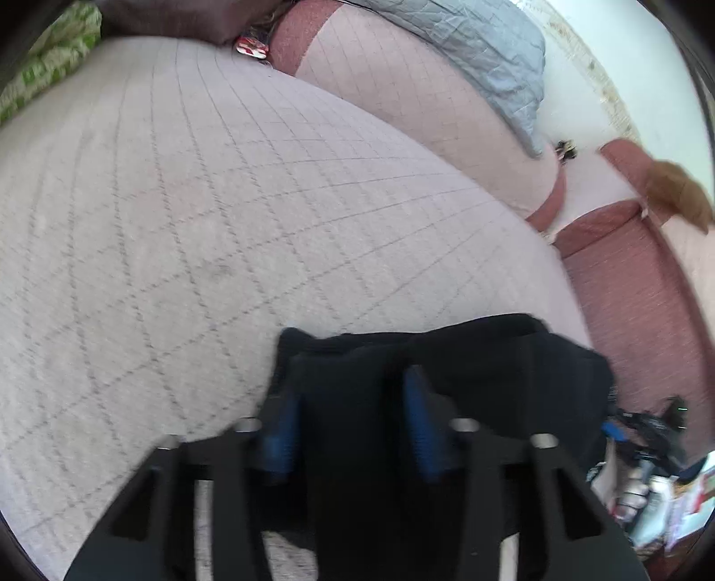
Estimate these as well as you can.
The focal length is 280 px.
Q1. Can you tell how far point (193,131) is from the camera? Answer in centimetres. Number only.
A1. 17.2

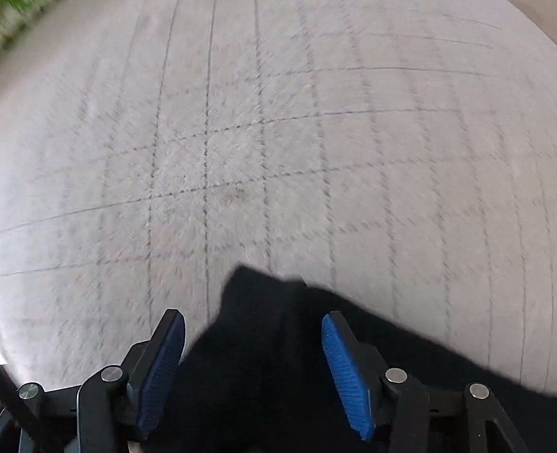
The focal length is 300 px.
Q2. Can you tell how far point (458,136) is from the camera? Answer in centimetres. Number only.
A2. 15.8

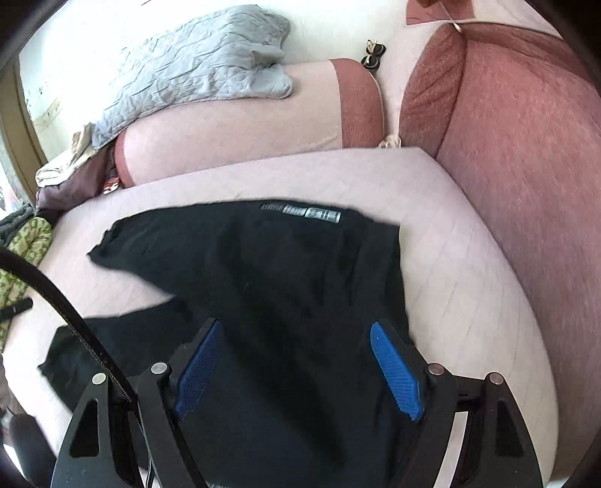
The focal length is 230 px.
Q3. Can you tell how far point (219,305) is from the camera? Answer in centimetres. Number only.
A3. 22.3

